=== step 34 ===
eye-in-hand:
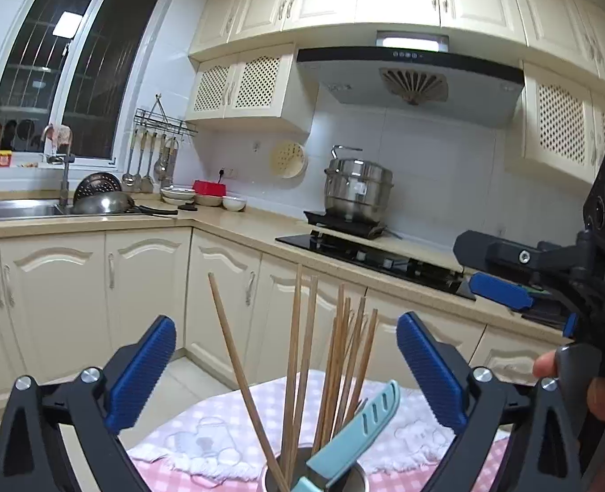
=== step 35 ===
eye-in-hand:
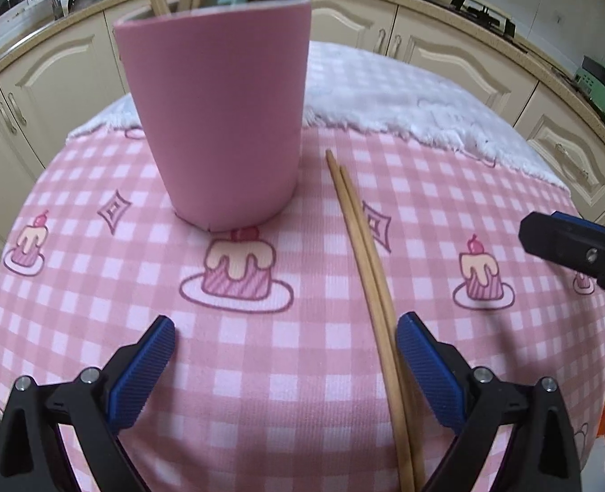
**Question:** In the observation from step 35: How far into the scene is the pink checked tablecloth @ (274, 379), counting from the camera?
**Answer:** 10.9 cm

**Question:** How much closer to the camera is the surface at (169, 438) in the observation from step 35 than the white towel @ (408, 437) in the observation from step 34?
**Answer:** 21.4 cm

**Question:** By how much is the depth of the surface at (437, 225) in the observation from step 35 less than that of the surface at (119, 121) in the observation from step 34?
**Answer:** 104.8 cm

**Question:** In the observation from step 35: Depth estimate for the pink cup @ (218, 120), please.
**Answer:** 8.6 cm

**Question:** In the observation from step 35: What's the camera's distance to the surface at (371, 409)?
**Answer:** 10.5 cm

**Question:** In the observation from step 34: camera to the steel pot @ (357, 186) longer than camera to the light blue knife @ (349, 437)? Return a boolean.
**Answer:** true

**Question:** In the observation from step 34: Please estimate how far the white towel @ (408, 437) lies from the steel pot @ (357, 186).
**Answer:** 88.5 cm

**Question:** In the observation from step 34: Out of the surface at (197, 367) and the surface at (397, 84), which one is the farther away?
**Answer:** the surface at (197, 367)

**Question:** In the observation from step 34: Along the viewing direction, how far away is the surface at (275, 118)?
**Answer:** 126.8 cm

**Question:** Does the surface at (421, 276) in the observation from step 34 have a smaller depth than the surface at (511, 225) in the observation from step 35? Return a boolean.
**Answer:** false

